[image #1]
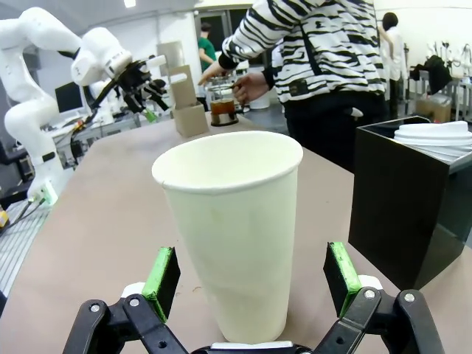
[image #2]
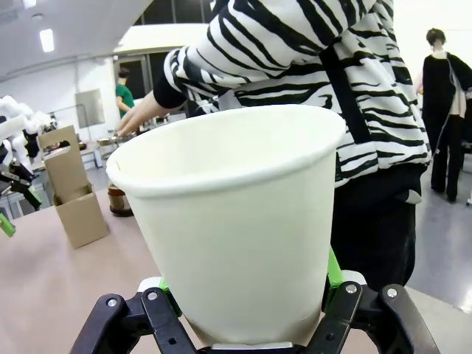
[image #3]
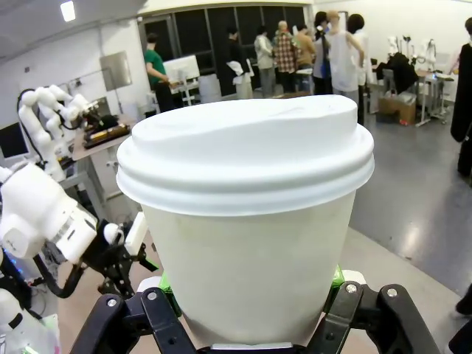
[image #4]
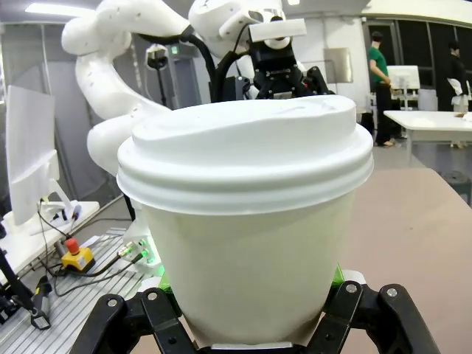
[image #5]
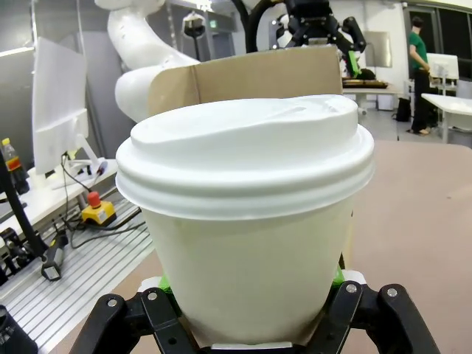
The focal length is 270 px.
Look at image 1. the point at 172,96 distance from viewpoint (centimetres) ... 86.0
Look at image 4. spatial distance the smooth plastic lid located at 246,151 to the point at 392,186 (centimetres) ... 65.4
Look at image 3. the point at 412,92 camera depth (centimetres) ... 377.7
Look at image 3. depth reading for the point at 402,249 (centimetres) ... 161.1
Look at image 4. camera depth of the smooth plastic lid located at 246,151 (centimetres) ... 6.3
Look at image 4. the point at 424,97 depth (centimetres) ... 336.4
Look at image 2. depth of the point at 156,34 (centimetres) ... 541.5
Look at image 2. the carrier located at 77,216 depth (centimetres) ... 44.0
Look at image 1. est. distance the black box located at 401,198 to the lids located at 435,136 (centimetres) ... 6.3
